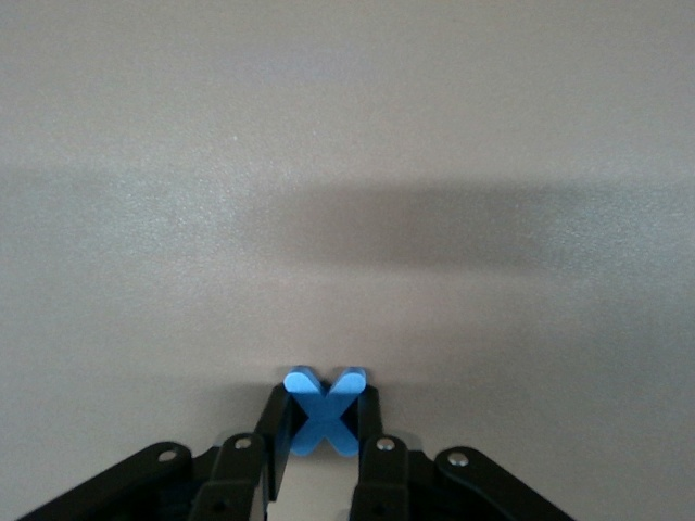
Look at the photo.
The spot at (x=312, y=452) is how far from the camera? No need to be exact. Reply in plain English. The spot at (x=312, y=452) sits about 6 inches away.
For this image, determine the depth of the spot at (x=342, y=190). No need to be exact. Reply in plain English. About 6 inches from the camera.
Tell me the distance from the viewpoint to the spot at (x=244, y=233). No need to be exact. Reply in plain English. Maybe 6 inches.
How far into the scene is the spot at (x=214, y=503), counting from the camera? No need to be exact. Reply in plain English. The depth is 3 inches.
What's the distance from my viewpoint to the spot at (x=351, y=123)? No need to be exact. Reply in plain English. Maybe 6 inches.
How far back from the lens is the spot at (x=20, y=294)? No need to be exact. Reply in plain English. It's 6 inches away.
